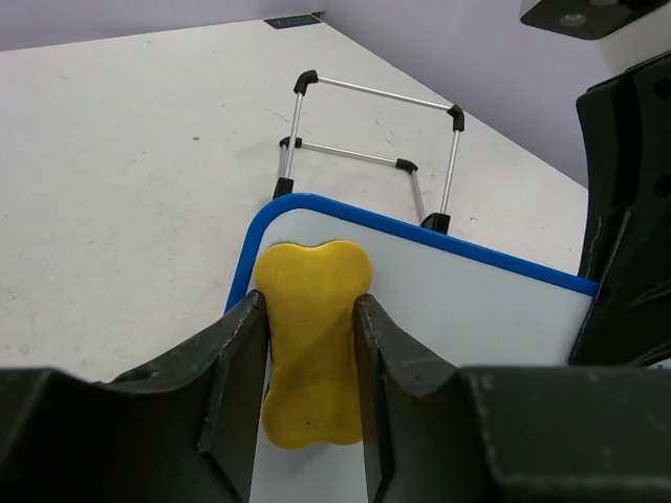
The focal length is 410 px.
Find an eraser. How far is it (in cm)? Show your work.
Position in the image: (312, 335)
Opposite edges: (311, 248), (321, 441)
Apparent size = √((321 - 311)² + (441 - 248)²) = 193 px
Actual size ≈ 6.8 cm
Distance = focal length × actual size / apparent size = 410 × 6.8 / 193 = 14.4 cm
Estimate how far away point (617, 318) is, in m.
0.152
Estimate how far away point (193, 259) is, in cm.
32.7
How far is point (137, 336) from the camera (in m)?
0.276
